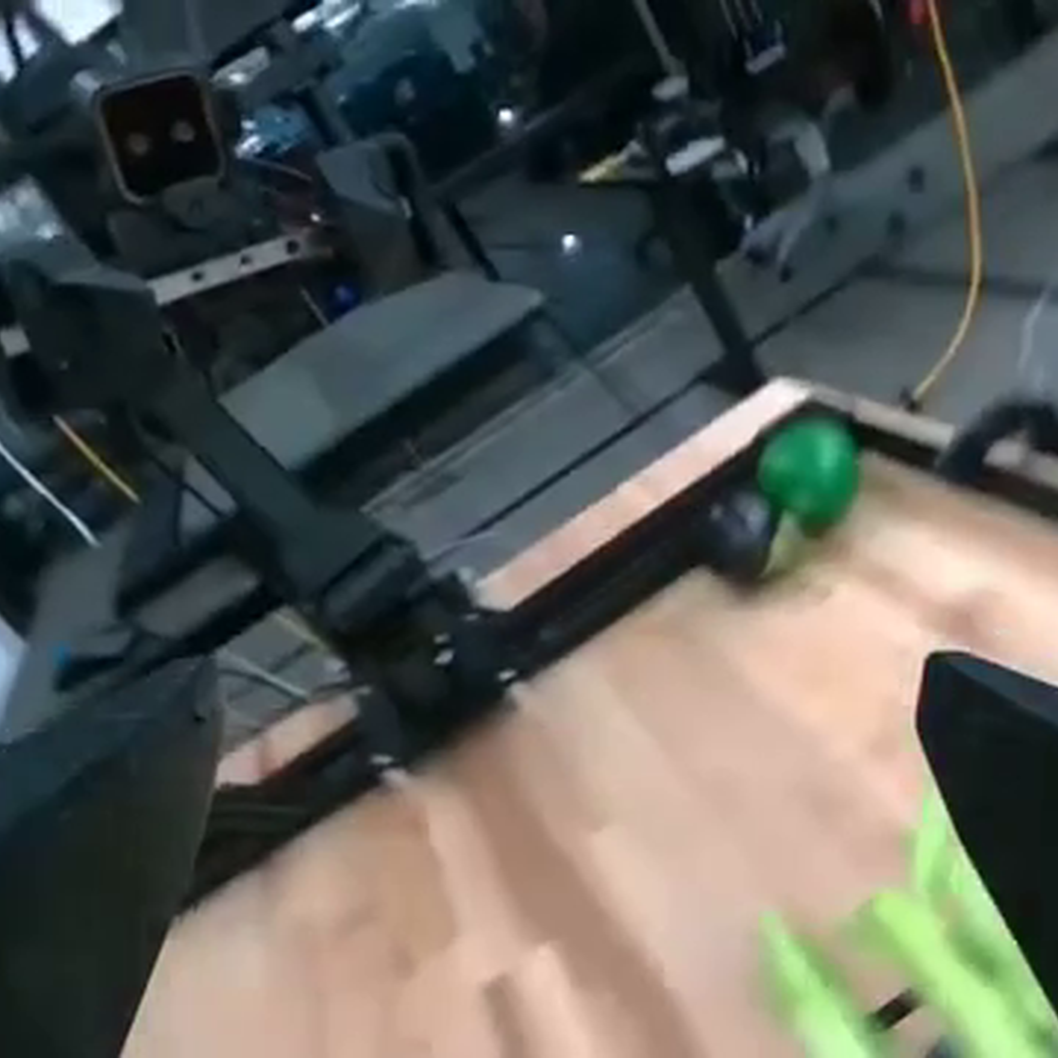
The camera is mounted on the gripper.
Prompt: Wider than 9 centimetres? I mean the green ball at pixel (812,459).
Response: No.

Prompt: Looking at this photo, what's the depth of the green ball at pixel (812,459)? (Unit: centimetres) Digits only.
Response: 63.2

